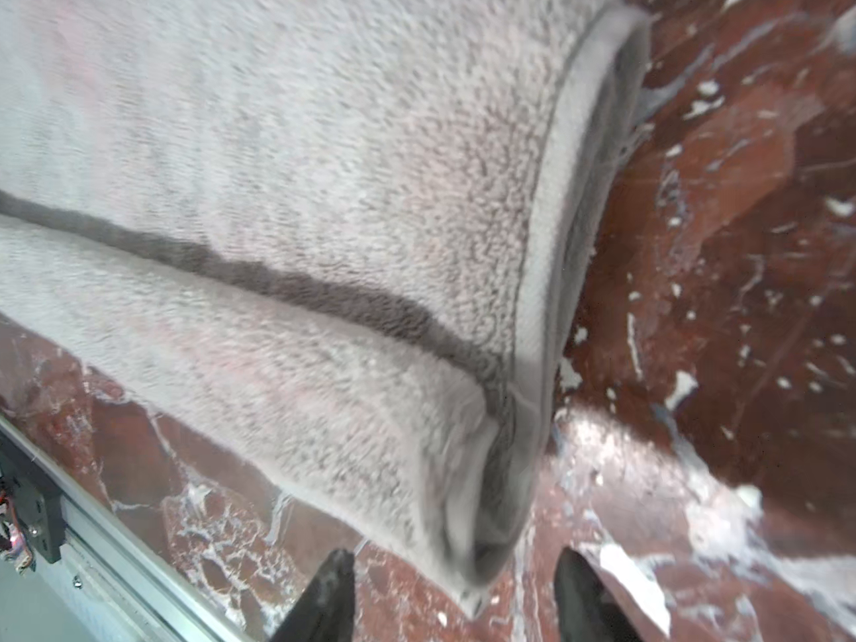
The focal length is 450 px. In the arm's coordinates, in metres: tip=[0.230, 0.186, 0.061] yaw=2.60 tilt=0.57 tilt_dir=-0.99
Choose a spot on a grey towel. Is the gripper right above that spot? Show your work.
Grey towel: pixel (339, 136)
Where the gripper would land: (529, 451)
Gap right in the picture ≈ -0.038 m
Gap up in the picture ≈ 0.085 m
Picture right, in the arm's axes = (cos(yaw), sin(yaw)) = (cos(2.60), sin(2.60)) = (-0.857, 0.516)
Picture up, in the arm's axes = (-sin(yaw), cos(yaw)) = (-0.516, -0.857)
Move = gap right × picture right + gap up × picture up = -0.038 × (-0.857, 0.516) + 0.085 × (-0.516, -0.857) = (-0.011, -0.092) m
Goal = tip + move = (0.230, 0.186) + (-0.011, -0.092) = (0.219, 0.094) m
Distance to move = √((-0.011)² + (-0.092)²) = 0.093 m
Lined up (within 0.02 m)? 0.093 ≥ 0.02, so no
